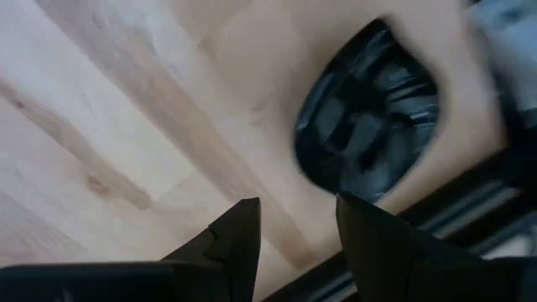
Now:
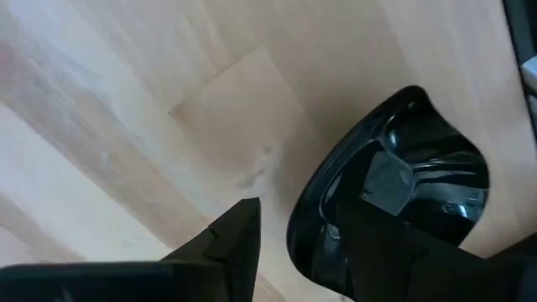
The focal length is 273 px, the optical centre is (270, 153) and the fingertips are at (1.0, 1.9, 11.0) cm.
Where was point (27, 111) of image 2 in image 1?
[86, 45]
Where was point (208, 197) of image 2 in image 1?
[226, 120]
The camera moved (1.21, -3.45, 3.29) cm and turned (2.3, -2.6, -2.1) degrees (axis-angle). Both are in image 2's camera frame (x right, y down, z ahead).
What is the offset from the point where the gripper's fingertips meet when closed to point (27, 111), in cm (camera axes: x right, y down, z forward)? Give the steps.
In image 1: (86, 45)
Lens distortion: small
Corrected for the turn = (86, 45) rotated by (-2.3, 2.6, 2.1) degrees = (110, 54)
Parallax in x = 110 - 27 = 83 px
Pixels from centre = 110 - 270 = -160 px
Depth = (focal length × move right - pixels from centre × move ahead) / parallax = (273 × 1.21 - (-160) × 3.29) / 83 = (330.33 - (-526.4)) / 83 = 856.73 / 83 = 10.3 cm
Right of the camera = (x - centre x) × depth / focal length = (27 - 270) × 10.3 / 273 = -9.2 cm
Down from the camera = (y - centre y) × depth / focal length = (111 - 153) × 10.3 / 273 = -1.6 cm
Offset = (right, down, depth) - fingertips = (-9.2, -1.6, 10.3) - (1.0, 1.9, 11.0) = (-10.2, -3.5, -0.7) cm
Between the fingers? no
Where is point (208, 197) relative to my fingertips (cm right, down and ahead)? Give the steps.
In image 1: (226, 120)
Lens distortion: small
Corrected for the turn = (226, 120) rotated by (-2.3, 2.6, 2.1) degrees = (240, 130)
Parallax in y = 130 - 197 = -67 px
Pixels from centre = 130 - 153 = -23 px
Depth = (focal length × move down - pixels from centre × move ahead) / parallax = (273 × (-3.45) - (-23) × 3.29) / (-67) = (-941.85 - (-75.67)) / (-67) = -866.18 / (-67) = 12.9 cm
Right of the camera = (x - centre x) × depth / focal length = (208 - 270) × 12.9 / 273 = -2.9 cm
Down from the camera = (y - centre y) × depth / focal length = (197 - 153) × 12.9 / 273 = 2.1 cm
Offset = (right, down, depth) - fingertips = (-2.9, 2.1, 12.9) - (1.0, 1.9, 11.0) = (-3.9, 0.2, 1.9) cm
Between the fingers? no
